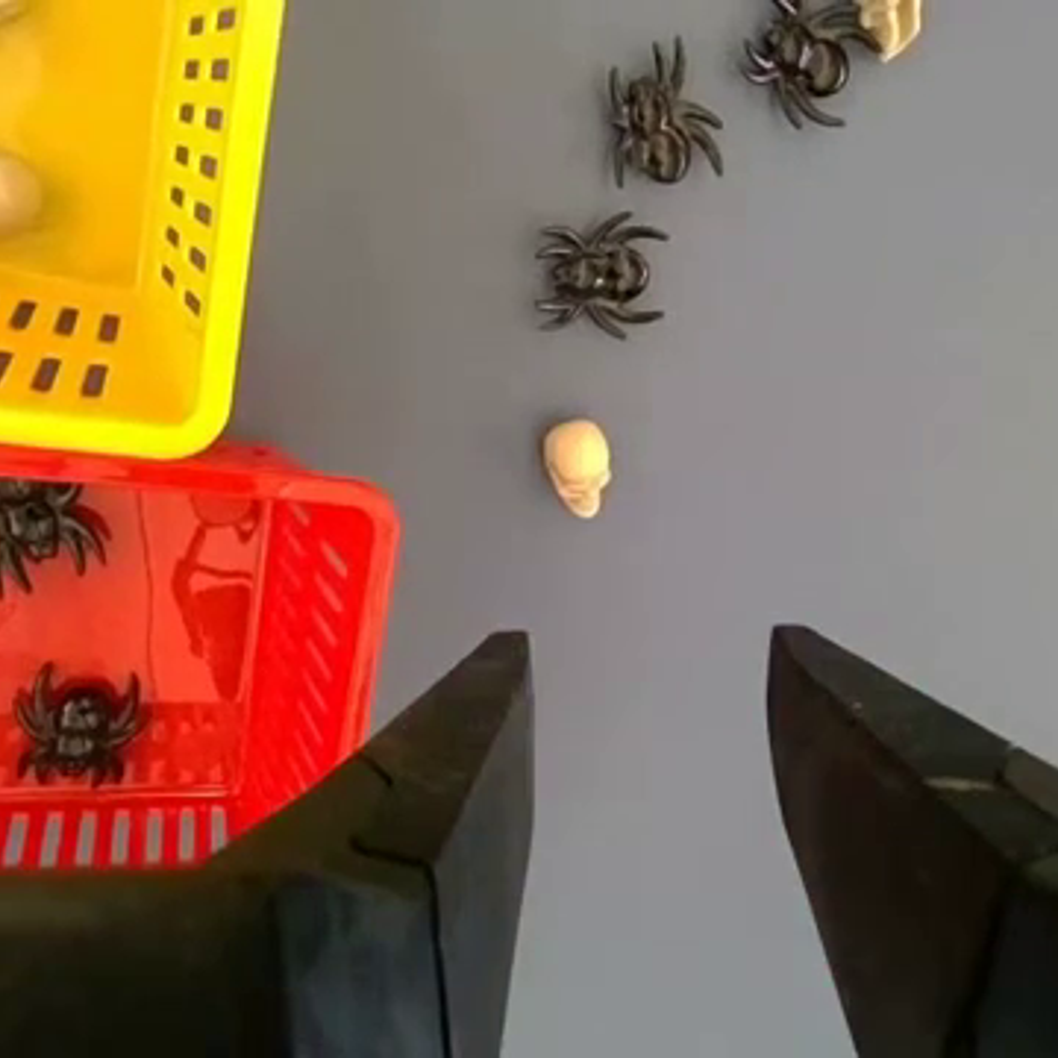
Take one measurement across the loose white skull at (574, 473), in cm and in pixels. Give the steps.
Physical size ≈ 2.4 cm
Opposite edges: (574, 418), (574, 515)
Size in the image = 515 − 418 = 97 px
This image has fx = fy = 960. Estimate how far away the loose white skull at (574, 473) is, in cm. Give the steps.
Depth = focal length × physical size / size in the image = 960 × 2.4 / 97 = 23.8 cm
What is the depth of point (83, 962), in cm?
3.4
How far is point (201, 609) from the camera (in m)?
0.214
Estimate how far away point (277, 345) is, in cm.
20.2
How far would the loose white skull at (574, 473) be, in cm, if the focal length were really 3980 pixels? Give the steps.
Depth = focal length × physical size / size in the image = 3980 × 2.4 / 97 = 98.5 cm
